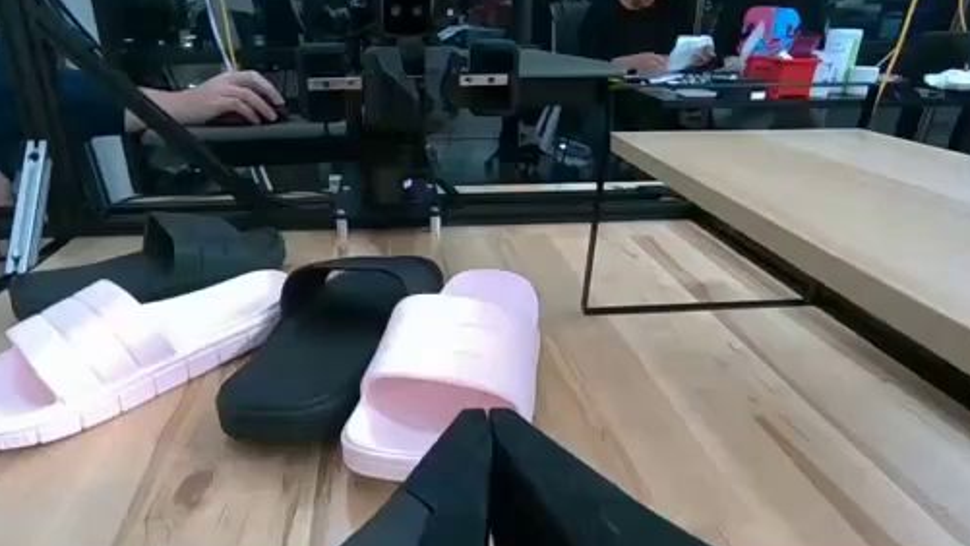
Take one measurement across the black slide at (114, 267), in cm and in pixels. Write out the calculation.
Real size ≈ 22.2 cm
Opposite edges: (11, 296), (260, 228)
Size in pixels = √((260 - 11)² + (296 - 228)²) = 258 px
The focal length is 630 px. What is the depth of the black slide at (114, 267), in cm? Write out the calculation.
Distance = focal length × real size / size in pixels = 630 × 22.2 / 258 = 54.2 cm
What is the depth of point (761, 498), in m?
0.33
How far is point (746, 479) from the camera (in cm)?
34.1
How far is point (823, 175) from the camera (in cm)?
34.5
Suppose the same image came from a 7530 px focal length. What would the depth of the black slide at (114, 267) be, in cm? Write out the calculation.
Distance = focal length × real size / size in pixels = 7530 × 22.2 / 258 = 647.9 cm
